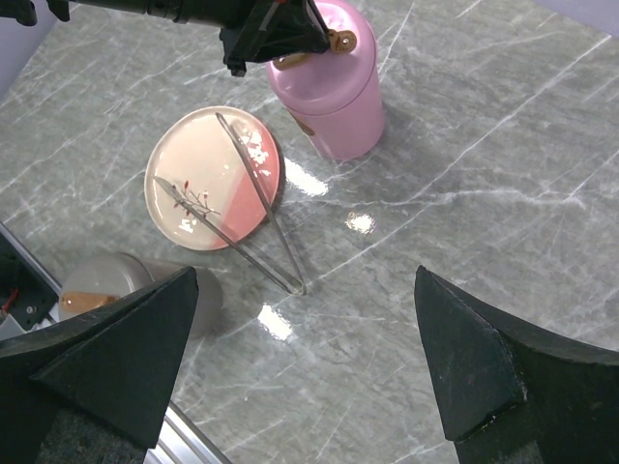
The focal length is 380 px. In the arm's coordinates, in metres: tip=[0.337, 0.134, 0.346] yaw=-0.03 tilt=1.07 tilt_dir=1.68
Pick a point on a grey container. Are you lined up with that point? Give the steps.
Grey container: at (106, 285)
Where the gripper would land if lowered vertically: (378, 292)
Gap right in the picture ≈ -0.247 m
Gap up in the picture ≈ 0.003 m
Picture right, in the arm's axes = (cos(yaw), sin(yaw)) = (cos(-0.03), sin(-0.03)) = (1.000, -0.030)
Picture up, in the arm's axes = (-sin(yaw), cos(yaw)) = (0.030, 1.000)
Move = gap right * picture right + gap up * picture up = -0.247 * (1.000, -0.030) + 0.003 * (0.030, 1.000) = (-0.247, 0.010) m
Target = tip + move = (0.337, 0.134) + (-0.247, 0.010) = (0.090, 0.144) m
Length of the move = sqrt((-0.247)^2 + 0.010^2) = 0.247 m
Lined up (within 0.02 m)? 0.247 >= 0.02, so no
